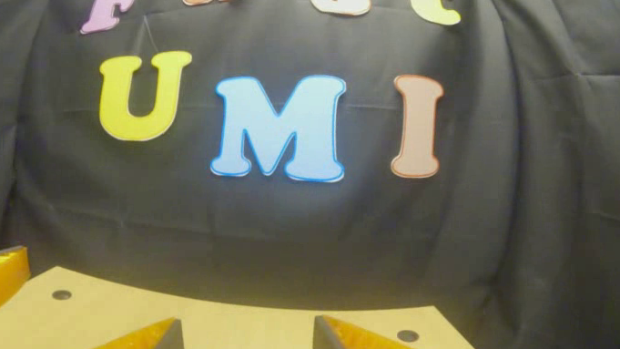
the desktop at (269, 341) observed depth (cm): 51.2
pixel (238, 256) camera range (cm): 74.7
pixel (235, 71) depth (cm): 75.0
